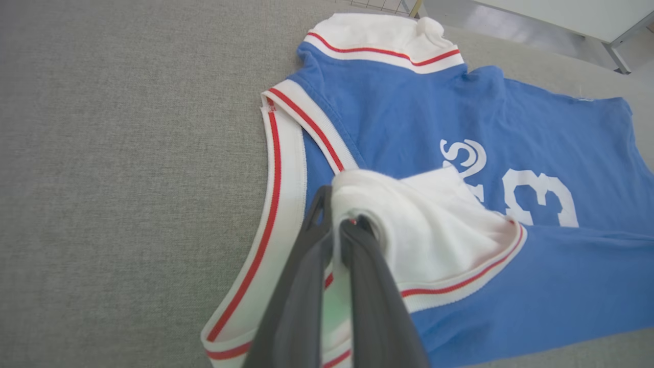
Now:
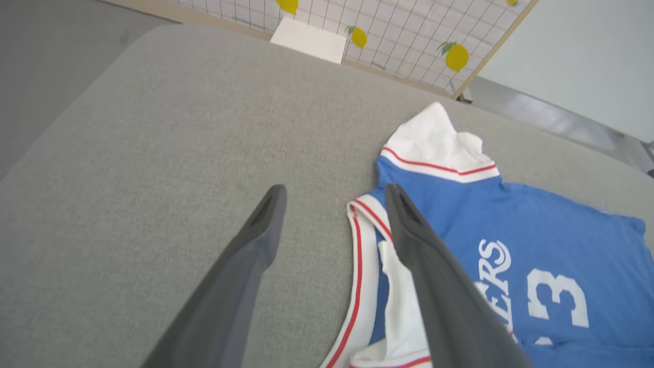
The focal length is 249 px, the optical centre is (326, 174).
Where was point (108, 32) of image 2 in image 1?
out of view
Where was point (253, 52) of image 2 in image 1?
out of view
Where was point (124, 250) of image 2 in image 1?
out of view
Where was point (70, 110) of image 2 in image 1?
out of view
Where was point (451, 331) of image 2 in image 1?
on the gripper
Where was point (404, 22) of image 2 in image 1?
out of view
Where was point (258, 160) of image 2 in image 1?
[78, 178]
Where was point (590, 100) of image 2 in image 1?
[552, 2]
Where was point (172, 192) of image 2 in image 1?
out of view
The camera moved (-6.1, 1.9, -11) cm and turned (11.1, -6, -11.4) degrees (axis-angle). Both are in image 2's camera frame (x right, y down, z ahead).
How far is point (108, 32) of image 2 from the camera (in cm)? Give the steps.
Same point in image 1: out of view, so can't triangulate
Depth ≈ 81.6 cm
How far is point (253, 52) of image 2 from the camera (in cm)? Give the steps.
Same point in image 1: out of view, so can't triangulate
Depth ≈ 36.9 cm
